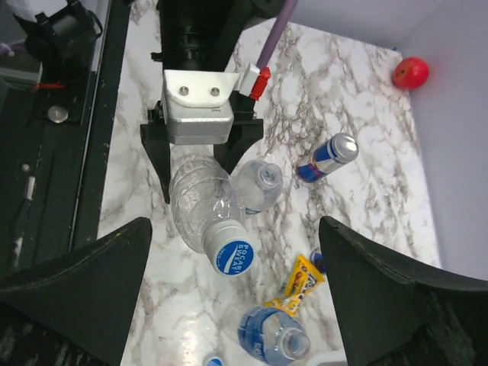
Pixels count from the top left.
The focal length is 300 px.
Question: If the image were rotated by 180 degrees, would the white bottle cap at (227,247) lie to the right or left of the yellow snack packet at (306,277)?
Answer: Right.

Question: Would the yellow snack packet at (306,277) need a longer hook than the white bottle cap at (227,247) to pull it in to the camera?
Answer: Yes.

Question: If the photo were rotated 180 degrees, would the white bottle cap at (227,247) be to the right or left of the yellow snack packet at (306,277)?
Answer: Right.

